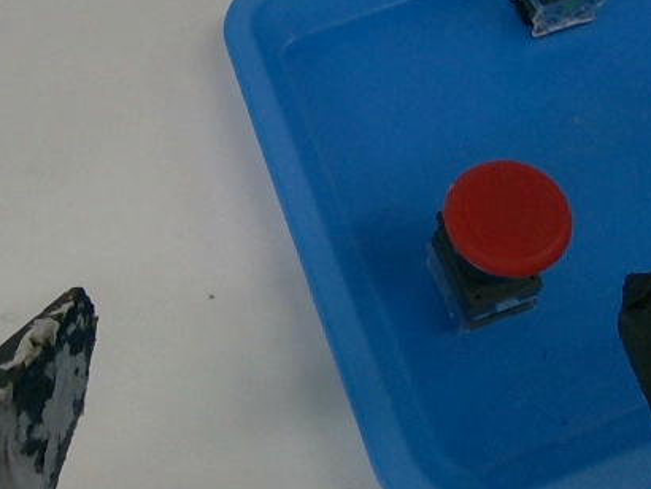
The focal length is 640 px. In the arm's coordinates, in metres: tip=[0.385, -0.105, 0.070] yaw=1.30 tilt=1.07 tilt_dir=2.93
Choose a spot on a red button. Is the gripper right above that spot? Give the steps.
Red button: at (508, 223)
Where the gripper would land: (384, 432)
Gap right in the picture ≈ 0.044 m
Gap up in the picture ≈ 0.052 m
Picture right, in the arm's axes = (cos(yaw), sin(yaw)) = (cos(1.30), sin(1.30)) = (0.267, 0.964)
Picture up, in the arm's axes = (-sin(yaw), cos(yaw)) = (-0.964, 0.267)
Move = gap right × picture right + gap up × picture up = 0.044 × (0.267, 0.964) + 0.052 × (-0.964, 0.267) = (-0.038, 0.056) m
Target = tip + move = (0.385, -0.105) + (-0.038, 0.056) = (0.347, -0.049) m
Distance to move = √((-0.038)² + 0.056²) = 0.068 m
Lined up (within 0.02 m)? 0.068 ≥ 0.02, so no
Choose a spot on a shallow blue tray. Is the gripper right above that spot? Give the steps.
Shallow blue tray: at (392, 72)
Where the gripper would land: (384, 432)
Gap right in the picture ≈ 0.017 m
Gap up in the picture ≈ 0.170 m
Picture right, in the arm's axes = (cos(yaw), sin(yaw)) = (cos(1.30), sin(1.30)) = (0.267, 0.964)
Picture up, in the arm's axes = (-sin(yaw), cos(yaw)) = (-0.964, 0.267)
Move = gap right × picture right + gap up × picture up = 0.017 × (0.267, 0.964) + 0.170 × (-0.964, 0.267) = (-0.159, 0.062) m
Target = tip + move = (0.385, -0.105) + (-0.159, 0.062) = (0.226, -0.043) m
Distance to move = √((-0.159)² + 0.062²) = 0.171 m
Lined up (within 0.02 m)? 0.171 ≥ 0.02, so no
